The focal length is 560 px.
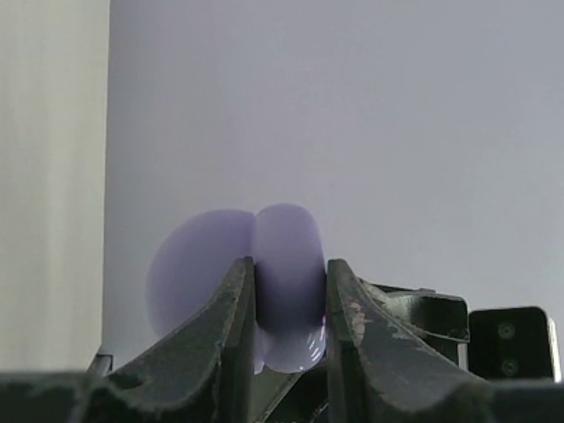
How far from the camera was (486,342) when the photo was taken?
279mm

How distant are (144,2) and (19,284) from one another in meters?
0.462

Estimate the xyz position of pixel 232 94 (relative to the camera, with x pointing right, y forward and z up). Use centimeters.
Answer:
(-6.7, 75.5, 16.0)

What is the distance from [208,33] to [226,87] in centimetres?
7.5

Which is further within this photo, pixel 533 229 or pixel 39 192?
pixel 533 229

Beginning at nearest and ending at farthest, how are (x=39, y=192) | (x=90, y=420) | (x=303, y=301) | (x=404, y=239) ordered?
1. (x=90, y=420)
2. (x=303, y=301)
3. (x=39, y=192)
4. (x=404, y=239)

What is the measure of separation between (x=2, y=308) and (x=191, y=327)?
316 mm

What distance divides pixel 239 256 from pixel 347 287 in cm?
5.0

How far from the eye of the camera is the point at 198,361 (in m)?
0.082

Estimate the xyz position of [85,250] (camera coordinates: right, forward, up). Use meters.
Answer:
(-0.213, 0.610, -0.042)

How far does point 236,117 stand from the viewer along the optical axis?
2.495 feet

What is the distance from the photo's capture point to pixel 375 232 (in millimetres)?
809

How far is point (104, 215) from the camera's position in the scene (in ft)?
2.318

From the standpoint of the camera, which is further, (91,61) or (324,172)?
(324,172)

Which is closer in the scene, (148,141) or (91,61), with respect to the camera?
(91,61)

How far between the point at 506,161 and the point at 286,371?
0.751m

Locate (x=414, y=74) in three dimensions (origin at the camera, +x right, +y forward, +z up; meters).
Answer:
(0.188, 0.778, 0.196)

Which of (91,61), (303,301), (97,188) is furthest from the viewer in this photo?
(97,188)

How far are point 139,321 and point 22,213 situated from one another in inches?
17.09

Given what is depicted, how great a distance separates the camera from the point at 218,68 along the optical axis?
74.7cm

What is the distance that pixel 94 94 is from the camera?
0.604 m

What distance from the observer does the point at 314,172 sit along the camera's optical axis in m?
0.785

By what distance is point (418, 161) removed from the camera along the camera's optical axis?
79.9 cm
